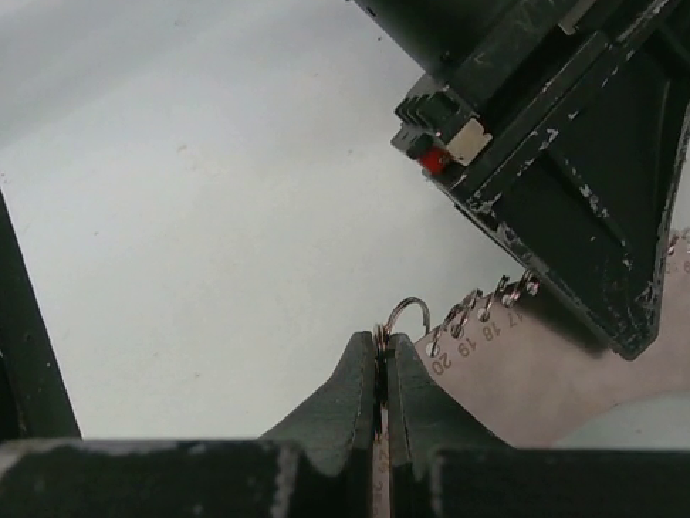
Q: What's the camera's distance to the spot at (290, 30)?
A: 30.9cm
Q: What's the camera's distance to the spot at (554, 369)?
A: 17.7cm
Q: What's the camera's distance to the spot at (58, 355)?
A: 26.6cm
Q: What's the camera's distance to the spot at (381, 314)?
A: 23.9cm
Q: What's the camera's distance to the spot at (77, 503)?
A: 3.3cm
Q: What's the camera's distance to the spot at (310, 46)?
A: 30.2cm
